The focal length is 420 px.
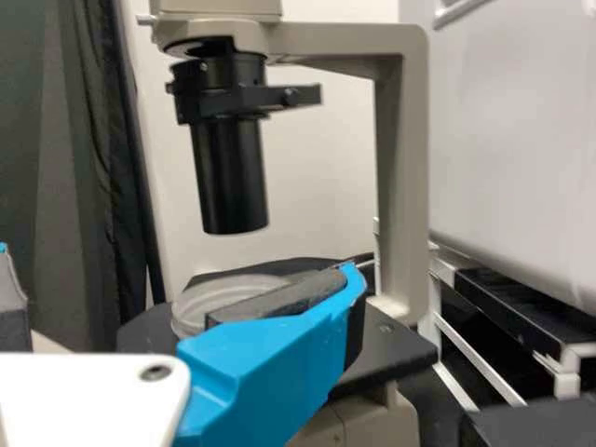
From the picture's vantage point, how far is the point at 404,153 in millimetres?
314

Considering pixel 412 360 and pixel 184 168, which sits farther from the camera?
pixel 184 168

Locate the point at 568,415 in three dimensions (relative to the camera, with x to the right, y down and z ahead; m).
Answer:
(0.145, 0.104, 0.222)

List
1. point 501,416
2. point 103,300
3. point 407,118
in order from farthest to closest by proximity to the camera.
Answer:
point 103,300 > point 407,118 > point 501,416

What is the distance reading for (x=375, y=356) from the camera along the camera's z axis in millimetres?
257

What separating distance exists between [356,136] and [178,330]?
94.6cm

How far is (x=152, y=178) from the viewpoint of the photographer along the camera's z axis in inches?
43.54

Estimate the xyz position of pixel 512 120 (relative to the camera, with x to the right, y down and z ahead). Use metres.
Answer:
(0.192, -0.088, 0.371)

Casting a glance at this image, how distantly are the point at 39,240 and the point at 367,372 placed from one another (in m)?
0.714

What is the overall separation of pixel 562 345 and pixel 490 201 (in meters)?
0.160

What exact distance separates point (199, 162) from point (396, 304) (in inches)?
7.74

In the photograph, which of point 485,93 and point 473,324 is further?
point 473,324

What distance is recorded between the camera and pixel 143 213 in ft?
3.556

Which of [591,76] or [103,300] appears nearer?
[591,76]

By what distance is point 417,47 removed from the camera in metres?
0.299

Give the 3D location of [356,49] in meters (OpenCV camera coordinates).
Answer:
(0.041, -0.115, 0.283)

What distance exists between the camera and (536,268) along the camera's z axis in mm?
350

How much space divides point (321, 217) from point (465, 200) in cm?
73.0

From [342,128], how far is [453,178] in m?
0.682

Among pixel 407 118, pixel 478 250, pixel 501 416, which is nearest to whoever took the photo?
pixel 501 416

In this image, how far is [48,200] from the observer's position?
2.603 ft

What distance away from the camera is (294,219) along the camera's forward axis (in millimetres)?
1176

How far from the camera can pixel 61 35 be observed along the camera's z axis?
2.873 ft
